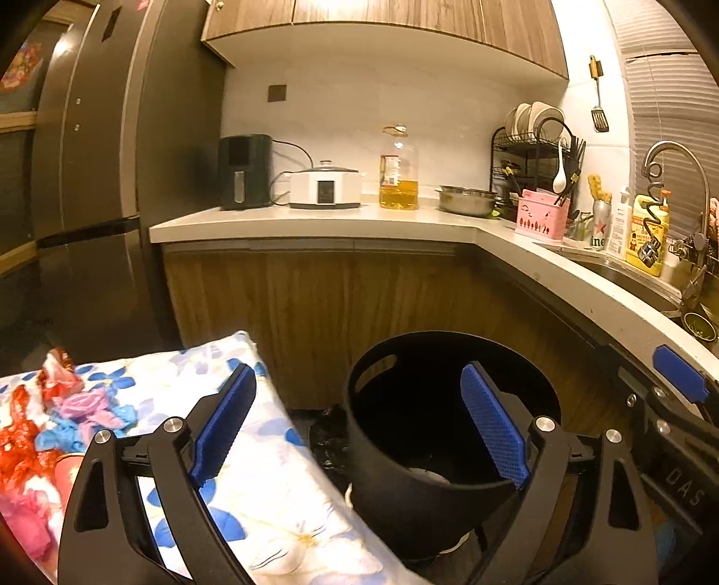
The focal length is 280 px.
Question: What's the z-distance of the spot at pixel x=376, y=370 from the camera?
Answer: 346 millimetres.

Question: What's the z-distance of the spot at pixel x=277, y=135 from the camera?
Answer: 1081 millimetres.

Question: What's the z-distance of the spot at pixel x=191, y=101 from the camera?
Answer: 728 millimetres.

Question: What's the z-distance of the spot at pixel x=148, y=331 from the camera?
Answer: 683 millimetres.

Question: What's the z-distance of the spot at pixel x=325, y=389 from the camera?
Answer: 940 millimetres.

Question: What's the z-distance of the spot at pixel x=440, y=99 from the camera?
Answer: 1038 millimetres.

